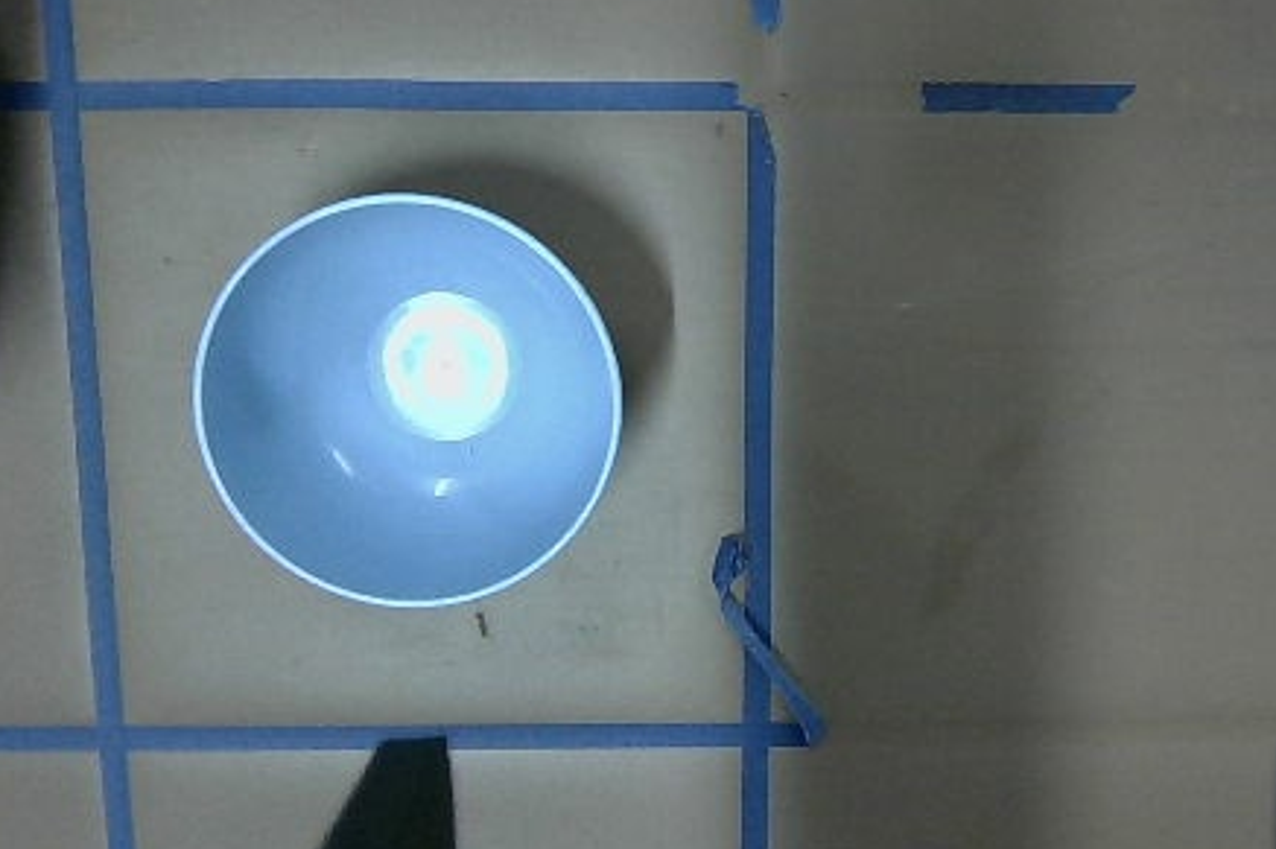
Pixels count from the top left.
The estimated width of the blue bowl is 13.3 cm.
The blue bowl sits 46.4 cm from the camera.
